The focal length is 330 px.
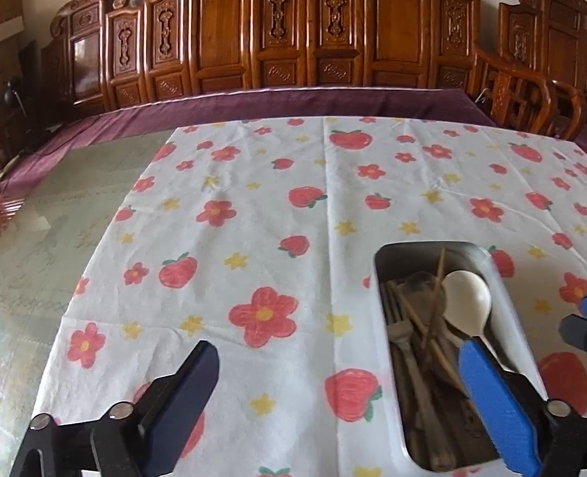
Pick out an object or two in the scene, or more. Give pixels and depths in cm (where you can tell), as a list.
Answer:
- metal tray (466, 361)
- purple cushion (262, 101): 108.5 cm
- white spoon (468, 299): 28.4 cm
- glass-topped table (56, 233)
- tablecloth (288, 233): 40.7 cm

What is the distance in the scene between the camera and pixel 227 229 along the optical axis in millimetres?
421

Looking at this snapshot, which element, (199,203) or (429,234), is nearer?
(429,234)

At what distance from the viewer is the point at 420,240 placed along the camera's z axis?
380 millimetres

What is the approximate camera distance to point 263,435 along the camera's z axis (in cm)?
23.2

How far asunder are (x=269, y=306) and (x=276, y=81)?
1.135 metres

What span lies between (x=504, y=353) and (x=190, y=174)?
1.702 feet

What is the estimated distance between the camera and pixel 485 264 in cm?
28.6

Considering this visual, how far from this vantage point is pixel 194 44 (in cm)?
114.7

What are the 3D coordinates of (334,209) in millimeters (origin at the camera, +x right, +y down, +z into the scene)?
(54, -39, 432)

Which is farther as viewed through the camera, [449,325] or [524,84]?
[524,84]

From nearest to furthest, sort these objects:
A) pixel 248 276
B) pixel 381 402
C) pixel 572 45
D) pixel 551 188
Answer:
pixel 381 402 → pixel 248 276 → pixel 551 188 → pixel 572 45

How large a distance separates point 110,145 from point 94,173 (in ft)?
0.450

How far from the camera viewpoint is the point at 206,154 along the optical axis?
582 mm

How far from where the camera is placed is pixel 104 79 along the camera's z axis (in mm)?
1228

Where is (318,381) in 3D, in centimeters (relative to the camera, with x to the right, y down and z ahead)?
(1.9, 12.4, 26.4)

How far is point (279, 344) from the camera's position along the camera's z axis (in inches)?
11.60

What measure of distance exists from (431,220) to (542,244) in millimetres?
172
